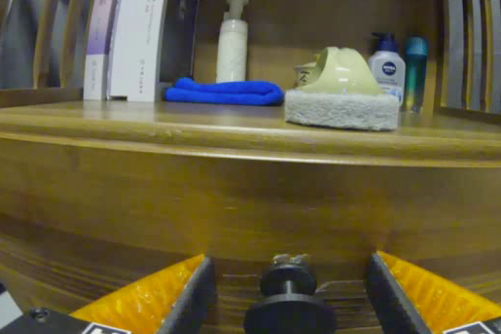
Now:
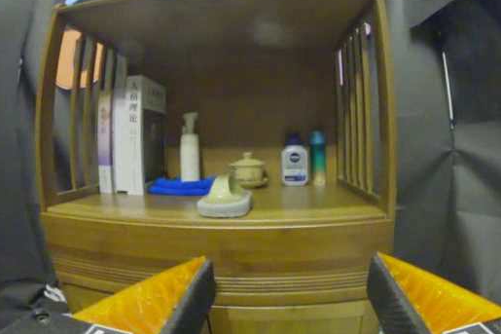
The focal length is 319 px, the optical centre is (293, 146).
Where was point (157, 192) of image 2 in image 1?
[179, 98]
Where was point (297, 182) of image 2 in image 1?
hidden
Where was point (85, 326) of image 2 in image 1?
on the gripper
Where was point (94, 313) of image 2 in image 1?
on the gripper
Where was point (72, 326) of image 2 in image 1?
on the gripper
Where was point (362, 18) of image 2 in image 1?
out of view
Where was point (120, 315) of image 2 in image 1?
on the gripper
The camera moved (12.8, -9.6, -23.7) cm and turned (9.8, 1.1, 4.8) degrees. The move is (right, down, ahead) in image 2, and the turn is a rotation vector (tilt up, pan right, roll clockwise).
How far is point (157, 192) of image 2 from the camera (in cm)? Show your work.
Match in image 1: (179, 98)
Lens distortion: too large to triangulate
Depth by eye ≈ 59.4 cm
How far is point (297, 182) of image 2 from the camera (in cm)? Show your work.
Match in image 1: hidden, so can't triangulate
Depth by eye ≈ 73.2 cm
